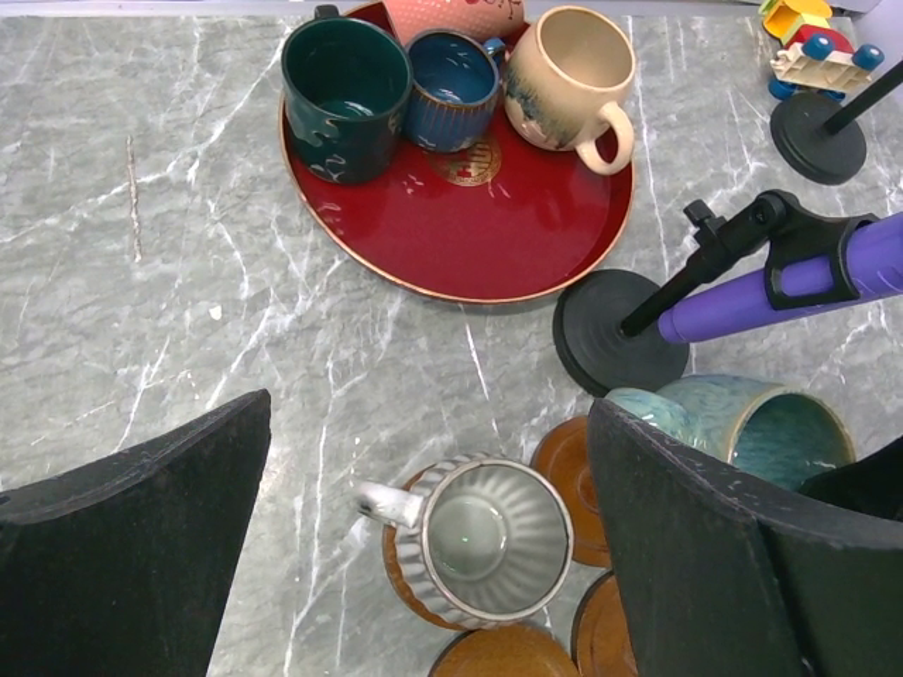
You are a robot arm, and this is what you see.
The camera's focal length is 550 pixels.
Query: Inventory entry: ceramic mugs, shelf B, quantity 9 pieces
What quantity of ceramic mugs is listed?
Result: 9 pieces
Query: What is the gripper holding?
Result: Nothing
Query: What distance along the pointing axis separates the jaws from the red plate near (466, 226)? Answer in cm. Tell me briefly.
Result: About 28 cm.
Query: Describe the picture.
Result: An open dark gripper reaches over a grey marble-patterned surface with a ribbed grey cup, brown coasters, a red tray of mugs, black stands and a colourful toy.
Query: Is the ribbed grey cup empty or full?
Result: The ribbed grey cup is empty.
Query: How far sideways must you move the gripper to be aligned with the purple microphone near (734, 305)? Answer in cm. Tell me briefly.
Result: Close to 18 cm right.
